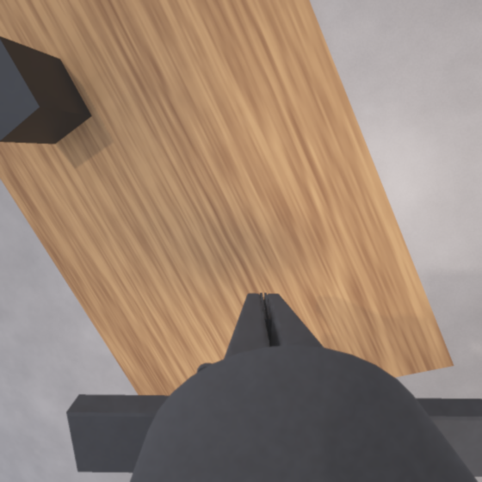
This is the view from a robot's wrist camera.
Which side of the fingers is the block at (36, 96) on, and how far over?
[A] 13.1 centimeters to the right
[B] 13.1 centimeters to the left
B
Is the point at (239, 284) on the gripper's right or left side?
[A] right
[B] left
B
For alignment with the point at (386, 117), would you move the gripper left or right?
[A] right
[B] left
A
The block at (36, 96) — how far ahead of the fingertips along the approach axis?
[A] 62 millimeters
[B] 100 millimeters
A
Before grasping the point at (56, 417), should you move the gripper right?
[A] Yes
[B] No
B
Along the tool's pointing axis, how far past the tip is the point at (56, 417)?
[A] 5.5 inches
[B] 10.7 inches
A
